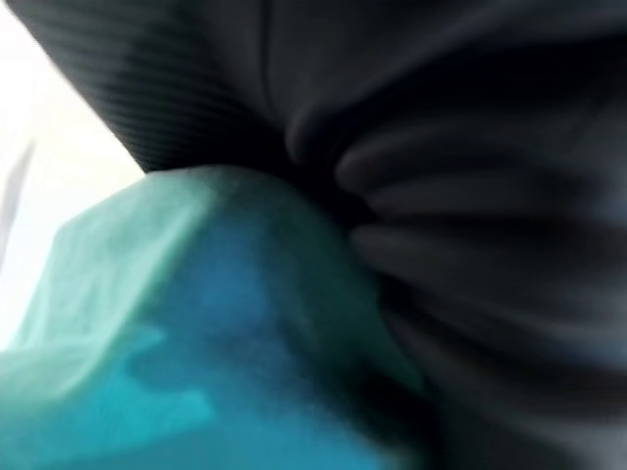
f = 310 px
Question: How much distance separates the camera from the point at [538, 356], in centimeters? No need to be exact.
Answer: Around 6 centimeters

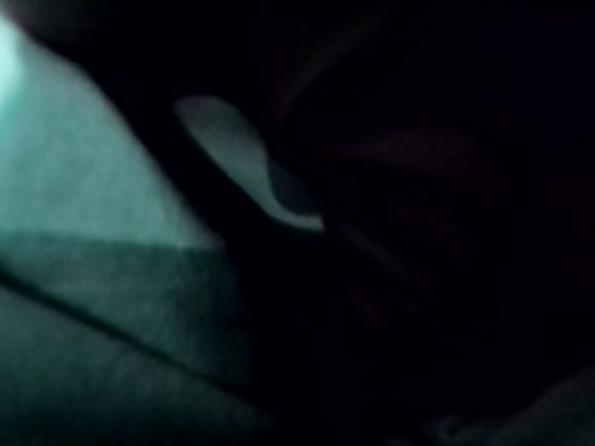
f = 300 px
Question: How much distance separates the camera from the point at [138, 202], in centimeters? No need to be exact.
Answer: Around 6 centimeters

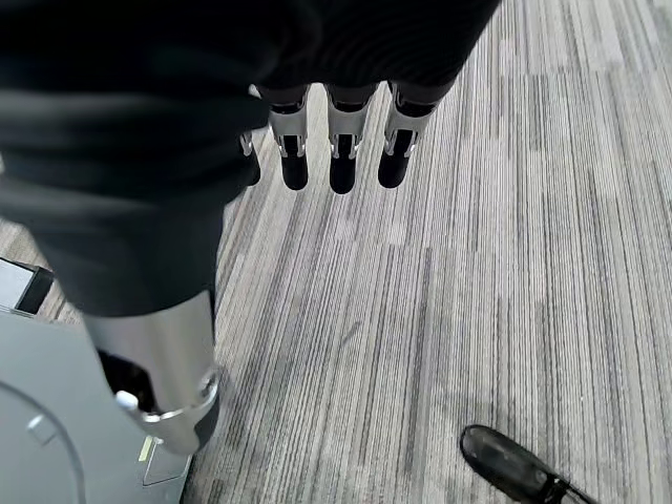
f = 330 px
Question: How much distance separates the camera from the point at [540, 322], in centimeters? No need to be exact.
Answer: Around 53 centimeters

